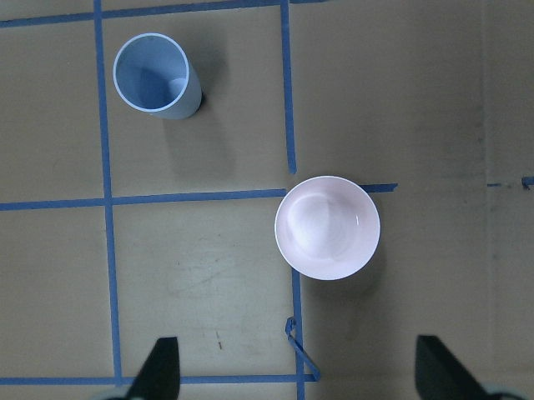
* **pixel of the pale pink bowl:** (326,227)
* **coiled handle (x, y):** coiled handle not found
